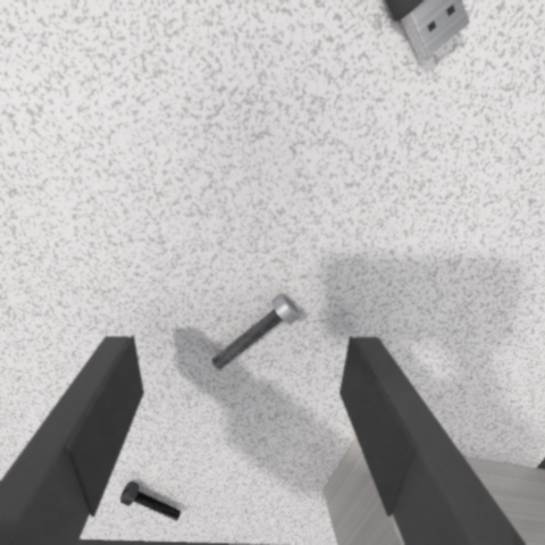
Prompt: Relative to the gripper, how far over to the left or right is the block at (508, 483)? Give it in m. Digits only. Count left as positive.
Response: -0.13

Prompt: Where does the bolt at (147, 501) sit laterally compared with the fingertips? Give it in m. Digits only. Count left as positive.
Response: +0.05

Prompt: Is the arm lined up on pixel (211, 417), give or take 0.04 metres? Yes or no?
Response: no

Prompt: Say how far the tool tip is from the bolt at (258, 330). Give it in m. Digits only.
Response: 0.02

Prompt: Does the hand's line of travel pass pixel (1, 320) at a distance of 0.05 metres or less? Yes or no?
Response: no

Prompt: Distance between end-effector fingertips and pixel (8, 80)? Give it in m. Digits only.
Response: 0.11

